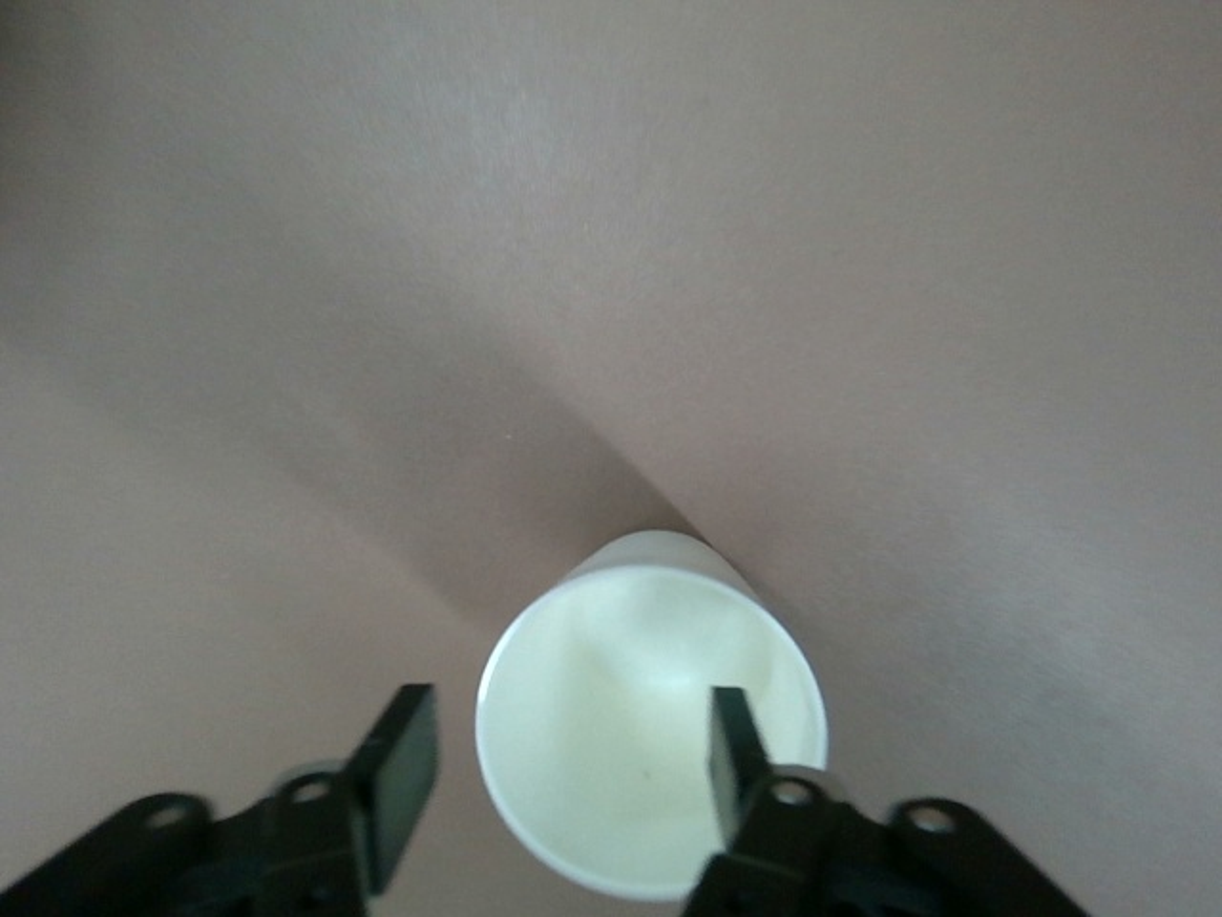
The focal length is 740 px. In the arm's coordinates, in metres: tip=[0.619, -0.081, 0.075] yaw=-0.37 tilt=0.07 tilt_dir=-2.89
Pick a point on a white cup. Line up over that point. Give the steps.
White cup: at (596, 686)
Spot straight below the gripper: (599, 626)
Gap right in the image: about -0.001 m
Gap up in the image: about -0.015 m
Image right, in the arm's axes = (cos(yaw), sin(yaw)) = (cos(-0.37), sin(-0.37)) = (0.932, -0.362)
Image up, in the arm's axes = (-sin(yaw), cos(yaw)) = (0.362, 0.932)
Move = gap right * image right + gap up * image up = -0.001 * (0.932, -0.362) + (-0.015) * (0.362, 0.932) = (-0.006, -0.014) m
Target = tip + move = (0.619, -0.081) + (-0.006, -0.014) = (0.613, -0.095) m
Length of the move = sqrt((-0.006)^2 + (-0.014)^2) = 0.015 m
Lined up before the move (within 0.02 m)? 0.015 < 0.02, so yes
